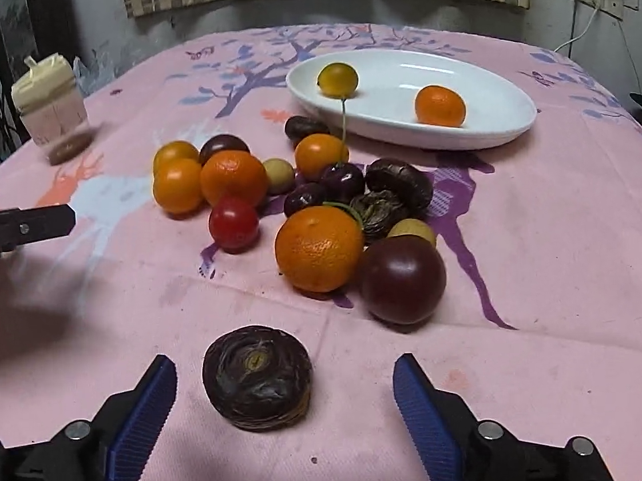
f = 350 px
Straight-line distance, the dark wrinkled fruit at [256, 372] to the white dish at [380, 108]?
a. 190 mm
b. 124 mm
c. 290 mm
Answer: c
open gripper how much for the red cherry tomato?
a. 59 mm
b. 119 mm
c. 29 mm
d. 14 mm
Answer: c
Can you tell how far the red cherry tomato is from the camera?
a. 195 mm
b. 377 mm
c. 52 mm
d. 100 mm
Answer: a
